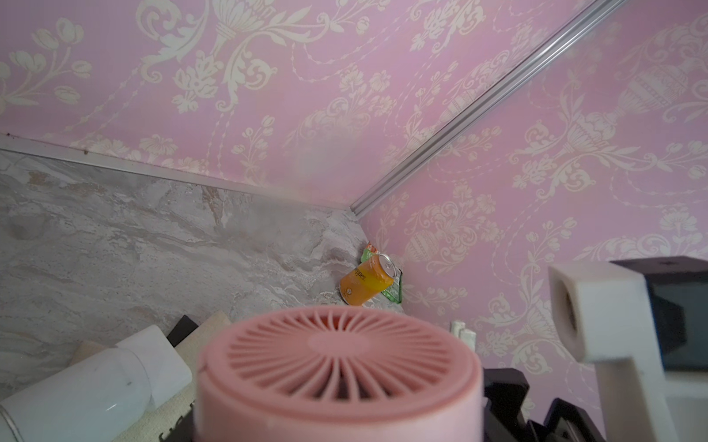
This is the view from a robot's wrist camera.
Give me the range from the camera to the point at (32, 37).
I'd say 27.9 cm.
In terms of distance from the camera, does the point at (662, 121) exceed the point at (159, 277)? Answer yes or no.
yes
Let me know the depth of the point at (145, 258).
36.1 cm, roughly.
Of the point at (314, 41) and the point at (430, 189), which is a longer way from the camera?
The point at (430, 189), I'd say.
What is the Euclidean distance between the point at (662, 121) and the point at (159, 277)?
About 91.4 cm, straight-line.
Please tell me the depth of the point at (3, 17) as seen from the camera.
25.8 cm.
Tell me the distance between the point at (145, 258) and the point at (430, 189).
Best guess: 69.7 cm.
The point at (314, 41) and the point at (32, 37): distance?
Approximately 31.1 cm.
